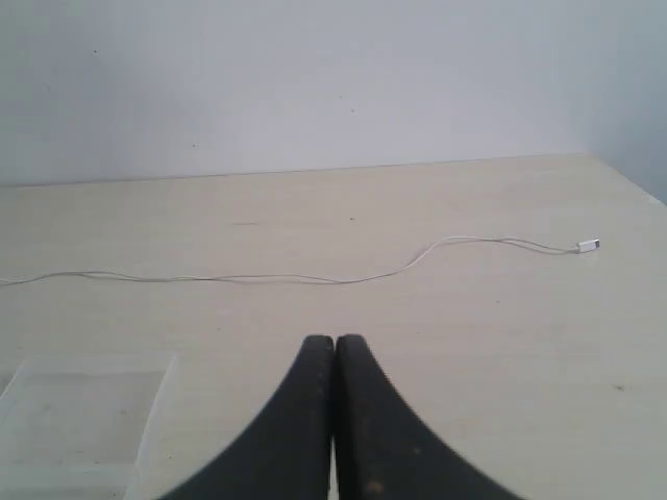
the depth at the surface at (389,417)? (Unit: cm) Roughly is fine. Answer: Approx. 8 centimeters.
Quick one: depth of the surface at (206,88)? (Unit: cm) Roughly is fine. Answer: Approx. 63 centimeters.
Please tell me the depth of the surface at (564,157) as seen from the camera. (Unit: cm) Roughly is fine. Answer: Approx. 71 centimeters.
